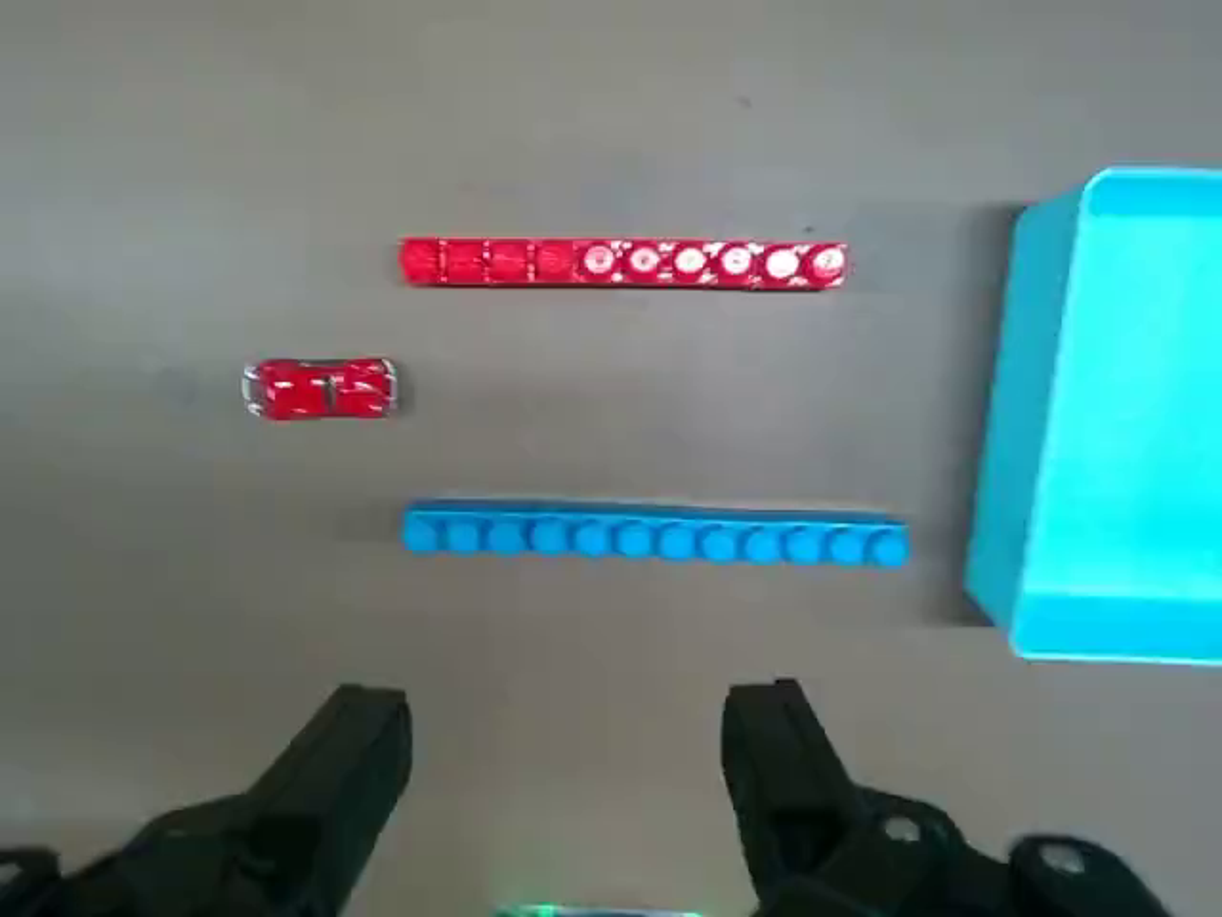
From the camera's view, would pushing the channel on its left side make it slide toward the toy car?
No
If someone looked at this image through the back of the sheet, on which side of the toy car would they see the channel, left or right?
Left
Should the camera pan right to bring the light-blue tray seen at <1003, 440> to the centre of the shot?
Yes
